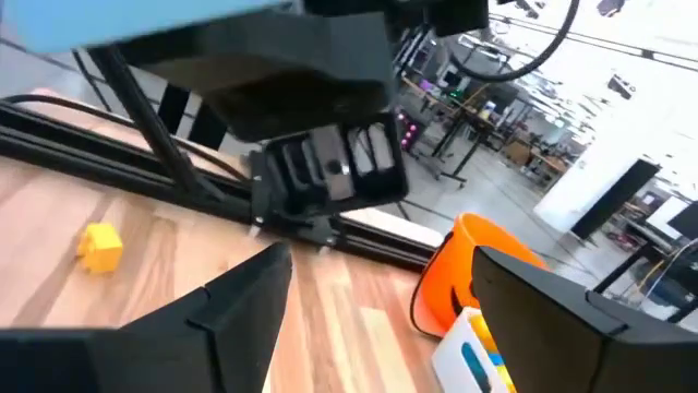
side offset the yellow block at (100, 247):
left 22.3 cm
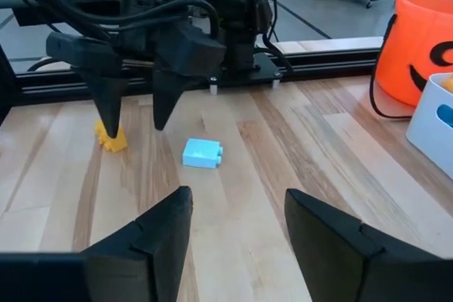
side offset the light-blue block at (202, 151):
left 2.4 cm
